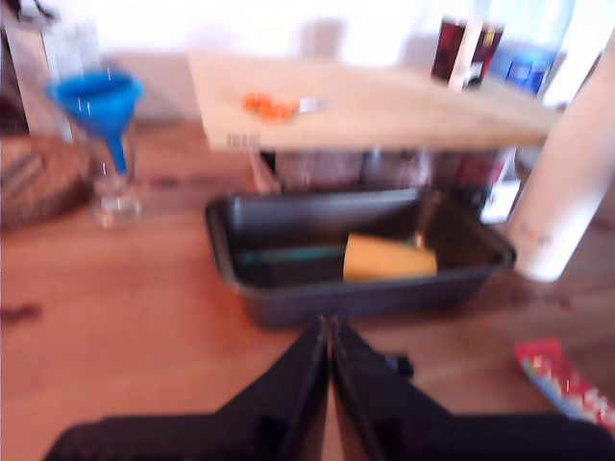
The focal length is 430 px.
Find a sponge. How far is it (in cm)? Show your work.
Location: (386, 260)
Edge pixels: (345, 257), (435, 257)
Size in the image = 435 - 345 = 90 px
Physical size ≈ 9.6 cm
Distance from the camera = focal length × physical size / size in the image = 430 × 9.6 / 90 = 45.9 cm
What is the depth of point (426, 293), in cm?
37.9
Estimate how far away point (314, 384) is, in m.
0.098
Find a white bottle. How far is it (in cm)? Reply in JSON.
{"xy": [569, 173], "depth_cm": 41.7}
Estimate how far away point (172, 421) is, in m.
0.058
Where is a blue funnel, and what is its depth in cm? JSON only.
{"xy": [99, 105], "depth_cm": 39.7}
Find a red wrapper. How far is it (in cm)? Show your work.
Location: (562, 383)
Edge pixels: (552, 403), (582, 376)
Size in the image = √((582 - 552)² + (403 - 376)²) = 40 px
Physical size ≈ 3.2 cm
Distance from the camera = focal length × physical size / size in the image = 430 × 3.2 / 40 = 34.4 cm
